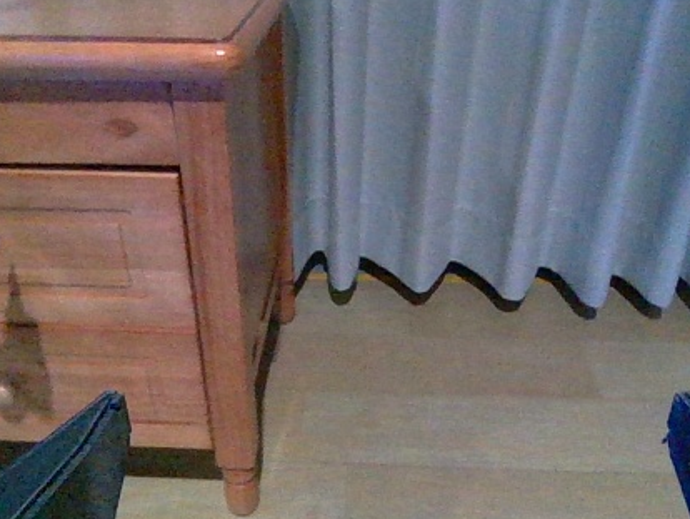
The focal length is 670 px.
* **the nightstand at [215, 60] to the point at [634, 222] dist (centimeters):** 79.7
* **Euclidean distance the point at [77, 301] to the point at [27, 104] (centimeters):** 17.5
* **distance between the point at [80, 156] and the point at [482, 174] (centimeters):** 63.7
